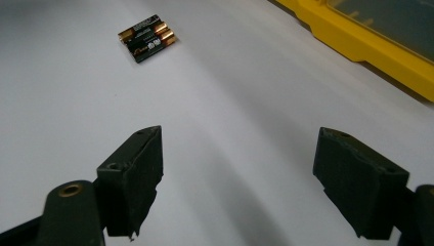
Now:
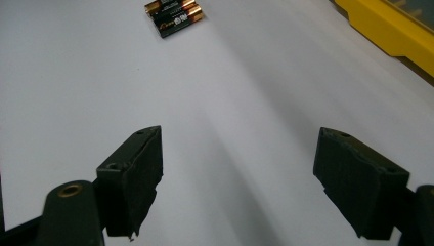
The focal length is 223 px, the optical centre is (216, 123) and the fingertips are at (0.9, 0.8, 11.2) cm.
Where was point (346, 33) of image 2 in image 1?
[311, 44]
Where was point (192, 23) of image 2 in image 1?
[165, 47]
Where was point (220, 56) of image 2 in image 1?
[195, 76]
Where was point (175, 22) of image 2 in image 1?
[149, 46]
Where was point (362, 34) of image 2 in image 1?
[326, 44]
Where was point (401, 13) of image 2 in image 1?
[356, 23]
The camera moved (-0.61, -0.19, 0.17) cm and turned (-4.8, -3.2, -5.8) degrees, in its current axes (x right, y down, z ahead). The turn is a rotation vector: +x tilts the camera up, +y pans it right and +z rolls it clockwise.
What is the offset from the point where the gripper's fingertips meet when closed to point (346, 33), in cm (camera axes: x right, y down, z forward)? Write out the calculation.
Match in image 1: (311, 44)
Lens distortion: small
Without the rotation = (311, 44) rotated by (4.8, 3.2, 5.8) degrees = (339, 31)
Disparity in x = 339 - 346 = -7 px, too small to triangulate
Depth ≈ 20.6 cm
Right of the camera ≈ 12.2 cm
Down from the camera ≈ -8.4 cm
From the fingertips = (right, down, depth) - fingertips = (12.2, -8.4, 20.6) - (0.9, 0.8, 11.2) = (11.3, -9.2, 9.4) cm
Would the fingertips close on that exact spot? no
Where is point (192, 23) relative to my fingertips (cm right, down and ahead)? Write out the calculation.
Match in image 1: (165, 47)
Lens distortion: small
Without the rotation = (165, 47) rotated by (4.8, 3.2, 5.8) degrees = (185, 22)
Disparity in x = 185 - 192 = -7 px, too small to triangulate
Depth ≈ 23.4 cm
Right of the camera = (x - centre x) · depth / focal length = (192 - 216) · 23.4 / 223 = -2.5 cm
Down from the camera = (y - centre y) · depth / focal length = (23 - 123) · 23.4 / 223 = -10.5 cm
From the fingertips = (right, down, depth) - fingertips = (-2.5, -10.5, 23.4) - (0.9, 0.8, 11.2) = (-3.4, -11.3, 12.2) cm
Would the fingertips close on that exact spot? no
